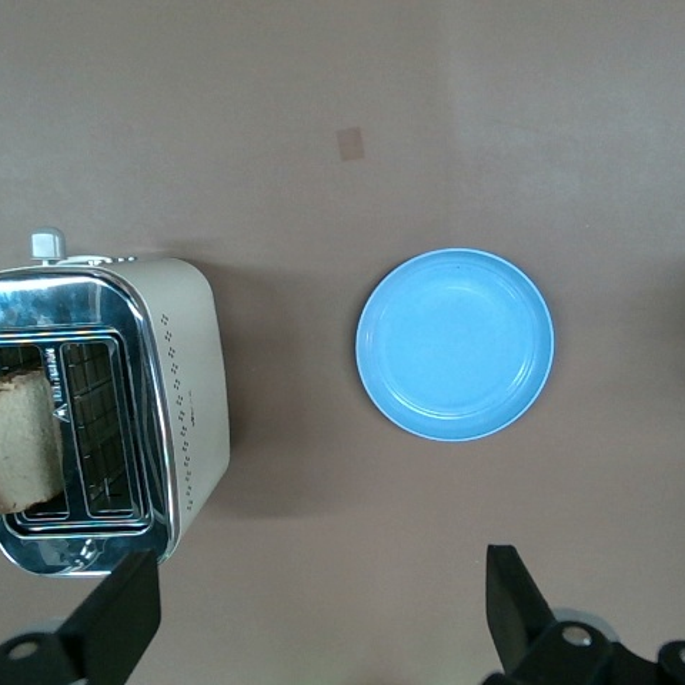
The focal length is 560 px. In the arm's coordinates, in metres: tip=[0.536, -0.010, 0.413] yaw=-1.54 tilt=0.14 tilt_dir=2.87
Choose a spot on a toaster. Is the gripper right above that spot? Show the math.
Toaster: pixel (120, 334)
Going straight down, the gripper lands at: (367, 322)
Offset right in the picture ≈ -0.173 m
Offset up in the picture ≈ 0.022 m, after correcting for the viewing angle (in raw pixels, the point is below the landing spot)
Picture right, in the arm's axes = (cos(yaw), sin(yaw)) = (cos(-1.54), sin(-1.54)) = (0.031, -1.000)
Picture up, in the arm's axes = (-sin(yaw), cos(yaw)) = (1.000, 0.031)
Move = offset right × picture right + offset up × picture up = -0.173 × (0.031, -1.000) + 0.022 × (1.000, 0.031) = (0.017, 0.174) m
Goal = tip + move = (0.536, -0.010) + (0.017, 0.174) = (0.553, 0.164) m
Length of the move = √(0.017² + 0.174²) = 0.175 m
Lined up (within 0.02 m)? 0.175 ≥ 0.02, so no
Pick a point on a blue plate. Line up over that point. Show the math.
Blue plate: pixel (457, 328)
Going straight down, the gripper lands at: (367, 322)
Offset right in the picture ≈ 0.092 m
Offset up in the picture ≈ -0.010 m
Picture right, in the arm's axes = (cos(yaw), sin(yaw)) = (cos(-1.54), sin(-1.54)) = (0.031, -1.000)
Picture up, in the arm's axes = (-sin(yaw), cos(yaw)) = (1.000, 0.031)
Move = offset right × picture right + offset up × picture up = 0.092 × (0.031, -1.000) + (-0.010) × (1.000, 0.031) = (-0.007, -0.092) m
Goal = tip + move = (0.536, -0.010) + (-0.007, -0.092) = (0.529, -0.102) m
Length of the move = √((-0.007)² + (-0.092)²) = 0.092 m
Lined up before moving (within 0.02 m)? 0.092 ≥ 0.02, so no
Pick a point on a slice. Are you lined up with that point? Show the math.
Slice: pixel (6, 427)
Going straight down, the gripper lands at: (367, 322)
Offset right in the picture ≈ -0.253 m
Offset up in the picture ≈ -0.040 m
Picture right, in the arm's axes = (cos(yaw), sin(yaw)) = (cos(-1.54), sin(-1.54)) = (0.031, -1.000)
Picture up, in the arm's axes = (-sin(yaw), cos(yaw)) = (1.000, 0.031)
Move = offset right × picture right + offset up × picture up = -0.253 × (0.031, -1.000) + (-0.040) × (1.000, 0.031) = (-0.048, 0.252) m
Goal = tip + move = (0.536, -0.010) + (-0.048, 0.252) = (0.488, 0.242) m
Length of the move = √((-0.048)² + 0.252²) = 0.257 m
Lined up (within 0.02 m)? 0.257 ≥ 0.02, so no
